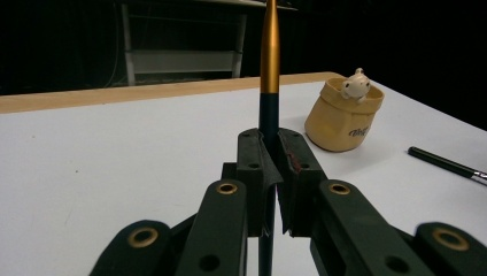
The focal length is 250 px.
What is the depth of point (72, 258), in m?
0.168
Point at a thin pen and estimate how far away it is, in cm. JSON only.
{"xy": [270, 46], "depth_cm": 8.2}
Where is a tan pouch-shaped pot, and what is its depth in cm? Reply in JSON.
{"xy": [344, 117], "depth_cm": 29.8}
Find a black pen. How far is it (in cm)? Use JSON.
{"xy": [446, 162], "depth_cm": 32.5}
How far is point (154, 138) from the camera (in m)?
0.295
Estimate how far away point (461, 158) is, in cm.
35.9
